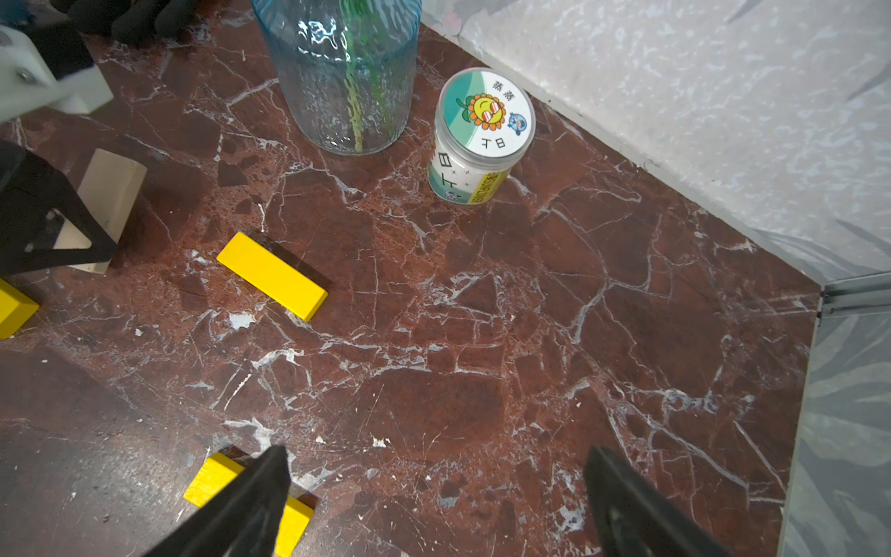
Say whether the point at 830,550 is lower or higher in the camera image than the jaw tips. lower
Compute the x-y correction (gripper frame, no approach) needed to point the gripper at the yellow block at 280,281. 13.9 centimetres left, then 3.6 centimetres down
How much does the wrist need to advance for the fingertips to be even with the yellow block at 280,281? approximately 18.0 centimetres
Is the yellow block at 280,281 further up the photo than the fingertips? yes
